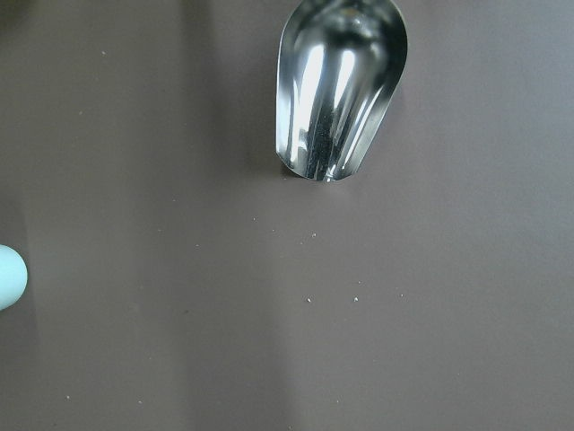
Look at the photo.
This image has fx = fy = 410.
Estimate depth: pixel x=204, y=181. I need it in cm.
It's about 35.8cm away.
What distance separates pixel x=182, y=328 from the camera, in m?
Looks like 0.357m.
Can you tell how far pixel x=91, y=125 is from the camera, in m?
0.365m from the camera.
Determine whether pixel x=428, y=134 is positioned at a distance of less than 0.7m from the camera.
yes
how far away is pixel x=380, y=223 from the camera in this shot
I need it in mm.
About 346mm from the camera.
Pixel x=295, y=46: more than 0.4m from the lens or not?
no
